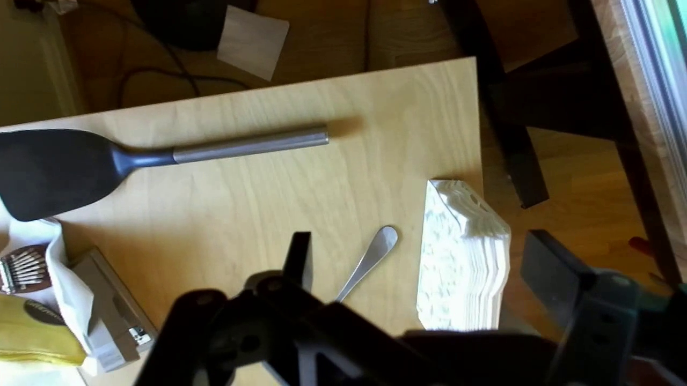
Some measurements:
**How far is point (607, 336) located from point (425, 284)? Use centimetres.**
35.1

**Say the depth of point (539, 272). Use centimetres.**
14.7

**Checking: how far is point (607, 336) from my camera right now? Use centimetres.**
8.6

